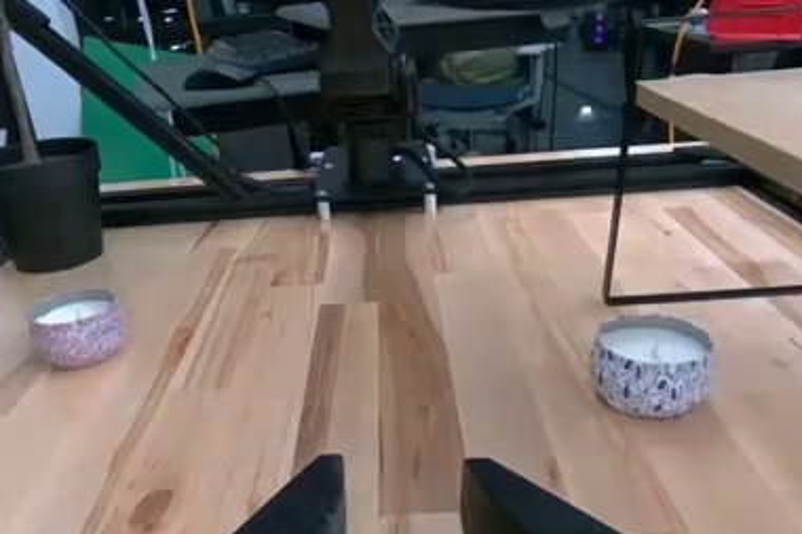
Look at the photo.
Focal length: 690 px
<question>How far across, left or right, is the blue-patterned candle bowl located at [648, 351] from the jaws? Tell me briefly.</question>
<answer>Looks like 14.7 cm to the right.</answer>
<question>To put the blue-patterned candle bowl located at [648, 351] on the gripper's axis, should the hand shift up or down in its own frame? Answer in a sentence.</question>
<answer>Move down.</answer>
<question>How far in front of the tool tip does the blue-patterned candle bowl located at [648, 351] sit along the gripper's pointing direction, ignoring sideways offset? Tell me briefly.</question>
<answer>Estimated 24.9 cm.</answer>
